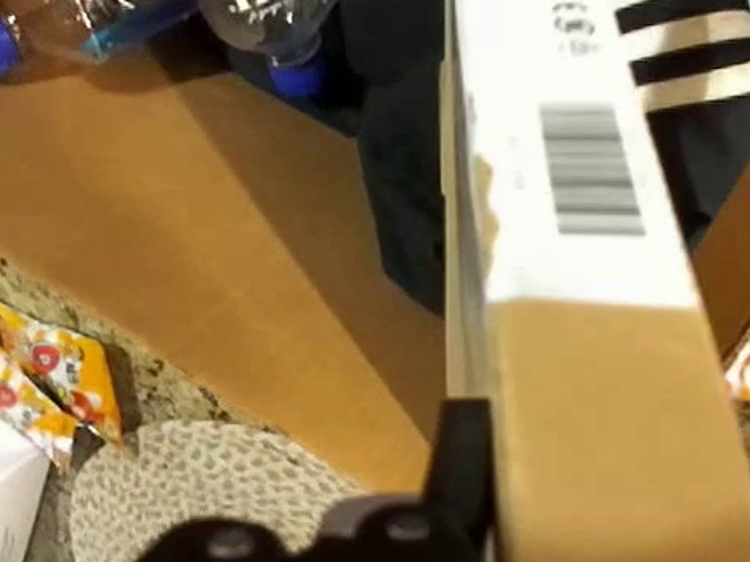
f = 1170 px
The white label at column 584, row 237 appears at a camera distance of 0.162 m.
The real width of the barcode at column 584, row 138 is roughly 0.012 m.
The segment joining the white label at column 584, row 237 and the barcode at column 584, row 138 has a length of 0.022 m.
